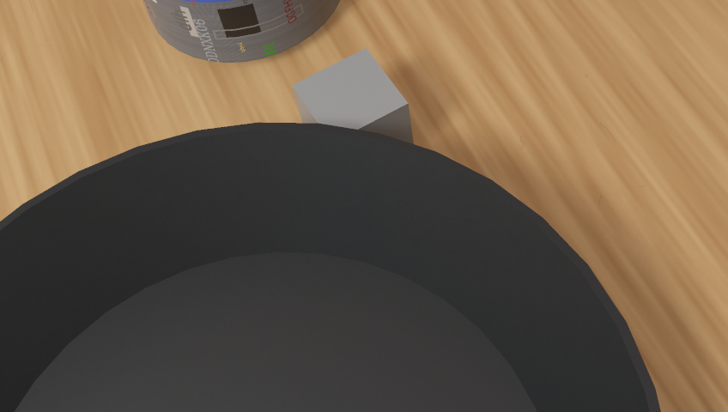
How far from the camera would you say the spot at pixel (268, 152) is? About 35 cm.
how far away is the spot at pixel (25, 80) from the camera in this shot About 43 cm.
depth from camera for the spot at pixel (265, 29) About 40 cm.
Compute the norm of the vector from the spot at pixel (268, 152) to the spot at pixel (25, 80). About 14 cm.
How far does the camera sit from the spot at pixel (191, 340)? About 35 cm.
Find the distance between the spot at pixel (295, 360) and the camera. About 35 cm.
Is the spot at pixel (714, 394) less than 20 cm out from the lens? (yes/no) No.
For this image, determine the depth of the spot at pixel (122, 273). About 36 cm.
